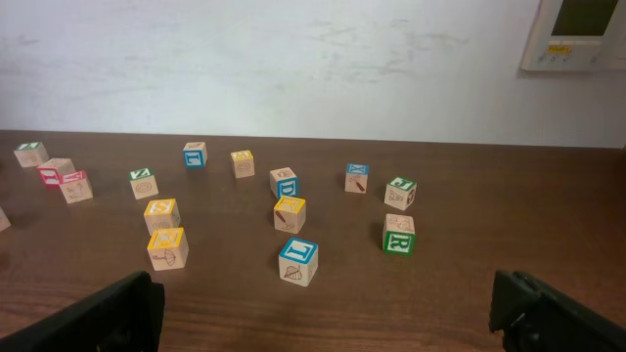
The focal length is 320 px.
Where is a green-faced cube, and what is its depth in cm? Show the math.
Position in the image: (398, 231)
Opposite edges: (397, 253), (401, 215)
Size in the image = sqrt((401 - 397)^2 + (253 - 215)^2) = 38 px
Actual size: about 4.2 cm
Distance = focal length * actual size / size in the image = 320 * 4.2 / 38 = 35.4 cm
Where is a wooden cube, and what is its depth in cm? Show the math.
Position in the image: (168, 247)
Opposite edges: (166, 229), (170, 269)
Size in the image = sqrt((170 - 166)^2 + (269 - 229)^2) = 40 px
Actual size: about 4.1 cm
Distance = focal length * actual size / size in the image = 320 * 4.1 / 40 = 32.8 cm
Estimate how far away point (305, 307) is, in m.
0.290
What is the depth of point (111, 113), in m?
0.631
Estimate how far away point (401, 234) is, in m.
0.338
